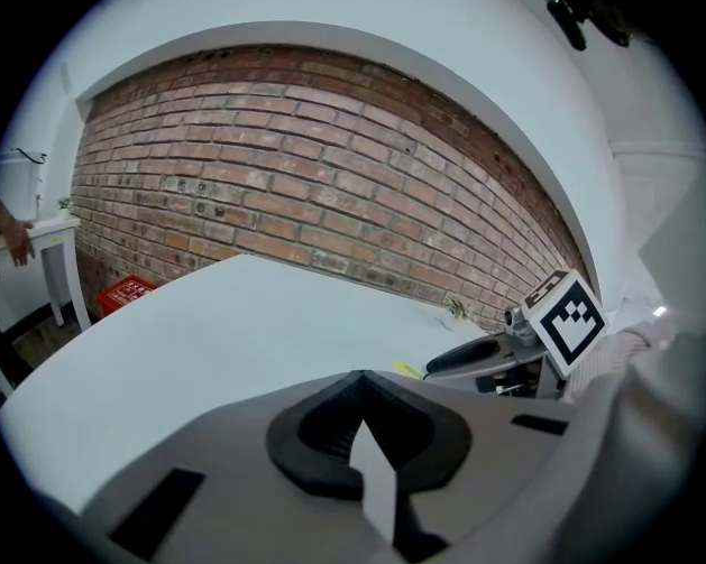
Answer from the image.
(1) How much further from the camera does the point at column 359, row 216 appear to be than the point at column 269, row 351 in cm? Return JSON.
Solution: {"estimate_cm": 28.6}
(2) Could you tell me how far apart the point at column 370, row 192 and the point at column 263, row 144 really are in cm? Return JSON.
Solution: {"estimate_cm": 34.0}
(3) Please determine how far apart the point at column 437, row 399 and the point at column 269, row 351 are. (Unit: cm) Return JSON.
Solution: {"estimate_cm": 17.7}
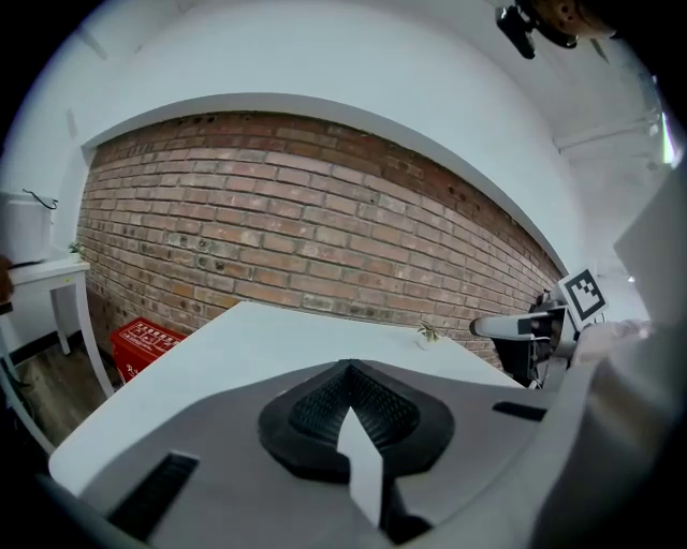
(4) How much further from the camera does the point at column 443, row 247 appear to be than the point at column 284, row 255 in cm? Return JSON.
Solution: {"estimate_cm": 9.5}
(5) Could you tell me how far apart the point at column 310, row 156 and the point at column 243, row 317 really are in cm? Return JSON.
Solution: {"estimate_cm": 56.9}
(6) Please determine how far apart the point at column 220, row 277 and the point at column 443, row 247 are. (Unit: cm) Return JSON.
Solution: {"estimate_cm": 86.7}
